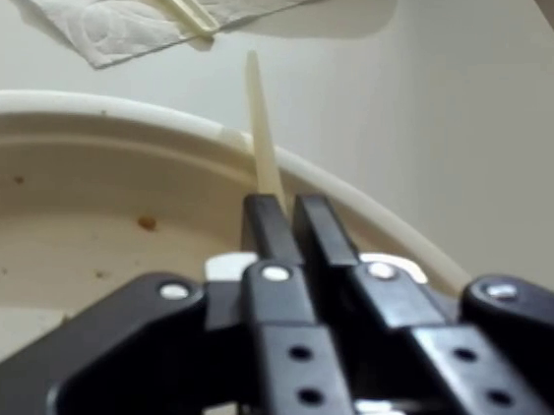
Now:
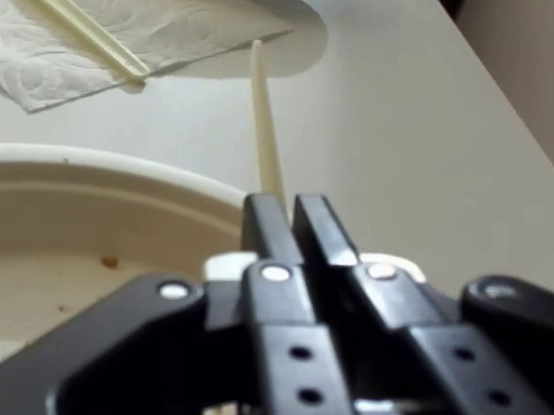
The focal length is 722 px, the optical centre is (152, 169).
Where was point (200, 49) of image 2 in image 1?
[268, 2]
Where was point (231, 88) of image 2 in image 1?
[300, 49]
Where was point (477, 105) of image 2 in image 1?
[551, 79]
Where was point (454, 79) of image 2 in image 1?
[526, 48]
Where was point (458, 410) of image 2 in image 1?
on the gripper
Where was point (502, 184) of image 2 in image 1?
out of view
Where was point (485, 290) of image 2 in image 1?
on the gripper
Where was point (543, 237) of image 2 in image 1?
out of view
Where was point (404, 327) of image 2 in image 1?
on the gripper
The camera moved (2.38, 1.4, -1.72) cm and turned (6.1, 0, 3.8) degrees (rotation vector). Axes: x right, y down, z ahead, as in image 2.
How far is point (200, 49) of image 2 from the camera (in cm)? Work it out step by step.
Same point in image 1: (268, 2)
Lens distortion: small
With the camera's turn undone = (268, 2) rotated by (-6.1, 0, -3.8) degrees = (257, 74)
Shift in x = 257 - 200 = 57 px
Pixels from centre = 257 - 152 = 105 px
Depth = (focal length * move right - pixels from centre * move ahead) / shift = (722 * 2.38 - 105 * (-1.72)) / 57 = (1718.36 - (-180.6)) / 57 = 1898.96 / 57 = 33.3 cm
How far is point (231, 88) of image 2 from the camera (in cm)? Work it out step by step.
Same point in image 1: (300, 49)
Lens distortion: small
With the camera's turn undone = (300, 49) rotated by (-6.1, 0, -3.8) degrees = (292, 117)
Shift in x = 292 - 231 = 61 px
Pixels from centre = 292 - 152 = 140 px
Depth = (focal length * move right - pixels from centre * move ahead) / shift = (722 * 2.38 - 140 * (-1.72)) / 61 = (1718.36 - (-240.8)) / 61 = 1959.16 / 61 = 32.1 cm
